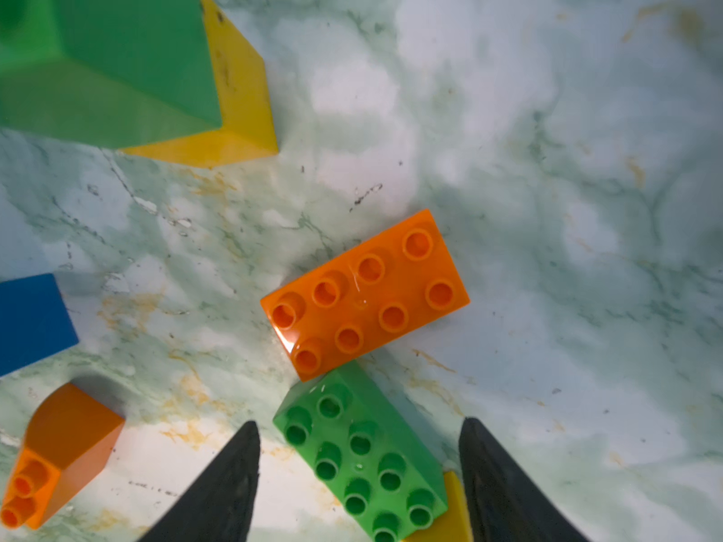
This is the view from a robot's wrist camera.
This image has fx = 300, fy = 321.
Between the point at <204, 374> and the green oblong brick at <361, 465>, the lens is nearest to the green oblong brick at <361, 465>.
Of the point at <261, 320> and the orange oblong brick at <366, 293>, the camera is farther from the point at <261, 320>.
Along the camera's viewing axis, the point at <693, 275> is 10.9 cm out.
